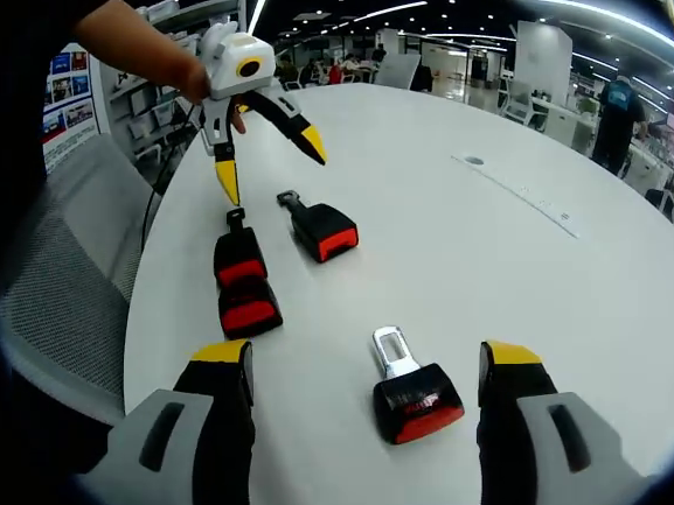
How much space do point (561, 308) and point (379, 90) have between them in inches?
58.91

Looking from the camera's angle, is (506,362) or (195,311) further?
(195,311)

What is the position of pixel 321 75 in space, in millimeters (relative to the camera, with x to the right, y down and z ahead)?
(-397, -3721, 4245)

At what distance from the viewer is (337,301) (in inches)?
8.50

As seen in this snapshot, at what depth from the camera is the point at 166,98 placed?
5.537 feet

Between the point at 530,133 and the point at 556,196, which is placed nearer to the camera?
the point at 556,196

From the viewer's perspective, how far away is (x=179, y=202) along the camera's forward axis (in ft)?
1.289

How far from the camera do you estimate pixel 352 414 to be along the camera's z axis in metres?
0.143

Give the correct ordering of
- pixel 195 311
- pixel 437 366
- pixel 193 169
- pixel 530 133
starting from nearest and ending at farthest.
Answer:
pixel 437 366, pixel 195 311, pixel 193 169, pixel 530 133

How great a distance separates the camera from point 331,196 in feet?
1.138

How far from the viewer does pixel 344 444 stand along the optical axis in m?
0.126

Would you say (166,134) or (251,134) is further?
(166,134)

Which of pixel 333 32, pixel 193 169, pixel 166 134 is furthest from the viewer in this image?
pixel 333 32

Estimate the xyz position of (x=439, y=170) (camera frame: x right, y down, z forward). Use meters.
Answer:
(0.179, -0.142, 0.390)

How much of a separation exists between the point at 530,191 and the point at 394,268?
322mm

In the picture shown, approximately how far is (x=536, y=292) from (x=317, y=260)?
23.3cm

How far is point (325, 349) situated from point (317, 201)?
8.55 inches

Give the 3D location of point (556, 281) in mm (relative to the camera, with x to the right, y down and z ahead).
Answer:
(241, 38, 192)

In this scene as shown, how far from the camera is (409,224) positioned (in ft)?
0.938

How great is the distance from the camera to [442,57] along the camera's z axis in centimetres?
400.1

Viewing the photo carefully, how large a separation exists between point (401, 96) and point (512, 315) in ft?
4.130

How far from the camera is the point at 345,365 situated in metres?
0.172

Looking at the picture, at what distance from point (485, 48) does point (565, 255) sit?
6.293m
